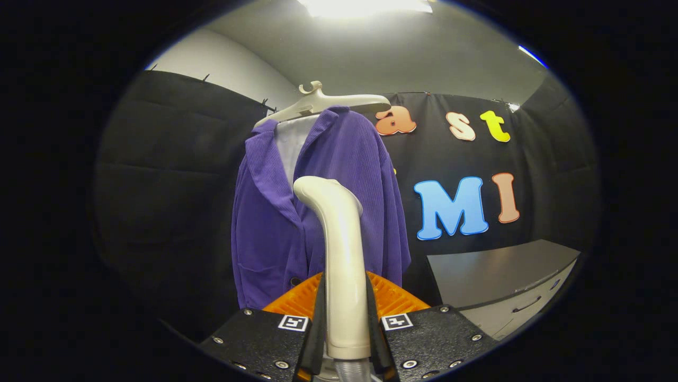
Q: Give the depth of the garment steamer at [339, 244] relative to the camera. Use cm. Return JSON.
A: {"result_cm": 12.6}
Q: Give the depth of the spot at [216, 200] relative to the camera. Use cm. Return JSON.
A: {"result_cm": 73.5}
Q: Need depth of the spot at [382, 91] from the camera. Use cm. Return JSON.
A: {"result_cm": 241.0}
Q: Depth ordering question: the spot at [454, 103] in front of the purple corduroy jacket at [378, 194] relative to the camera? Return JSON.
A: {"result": false}
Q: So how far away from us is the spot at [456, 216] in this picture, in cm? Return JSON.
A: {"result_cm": 66.5}
